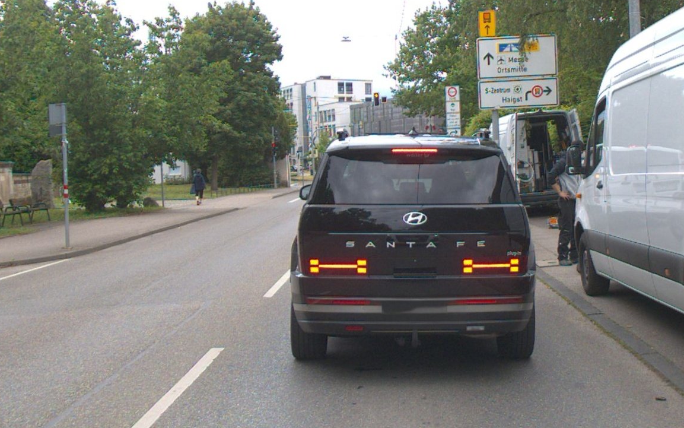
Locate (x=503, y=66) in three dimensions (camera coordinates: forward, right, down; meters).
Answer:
(23.70, 4.06, -3.54)

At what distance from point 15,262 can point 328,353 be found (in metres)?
12.4

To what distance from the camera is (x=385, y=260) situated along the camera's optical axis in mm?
6671

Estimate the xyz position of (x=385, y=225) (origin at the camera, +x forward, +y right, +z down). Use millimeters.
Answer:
(6667, 302, 74)

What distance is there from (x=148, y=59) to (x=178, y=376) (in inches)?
1102

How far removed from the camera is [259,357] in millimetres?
7791

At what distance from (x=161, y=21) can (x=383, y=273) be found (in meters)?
31.4

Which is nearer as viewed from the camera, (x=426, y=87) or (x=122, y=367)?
(x=122, y=367)

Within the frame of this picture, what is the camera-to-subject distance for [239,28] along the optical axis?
60.1 metres

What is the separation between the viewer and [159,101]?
110 feet

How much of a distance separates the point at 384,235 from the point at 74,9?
93.0ft

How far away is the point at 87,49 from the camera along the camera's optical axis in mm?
32384

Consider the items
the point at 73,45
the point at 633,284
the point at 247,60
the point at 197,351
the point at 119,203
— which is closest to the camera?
the point at 197,351

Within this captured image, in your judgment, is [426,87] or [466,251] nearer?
[466,251]

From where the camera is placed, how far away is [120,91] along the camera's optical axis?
33.1m

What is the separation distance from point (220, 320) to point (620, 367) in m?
4.08

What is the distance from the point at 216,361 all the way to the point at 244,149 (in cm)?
5601

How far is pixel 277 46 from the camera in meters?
60.8

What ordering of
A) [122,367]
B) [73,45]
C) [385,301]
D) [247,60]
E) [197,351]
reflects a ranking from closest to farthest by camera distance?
1. [385,301]
2. [122,367]
3. [197,351]
4. [73,45]
5. [247,60]

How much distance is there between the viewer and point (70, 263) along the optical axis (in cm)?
1842

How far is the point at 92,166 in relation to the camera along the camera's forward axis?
33.6 meters

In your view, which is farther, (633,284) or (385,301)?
(633,284)

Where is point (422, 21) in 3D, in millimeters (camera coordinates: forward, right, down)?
(61674, 5179, -11972)
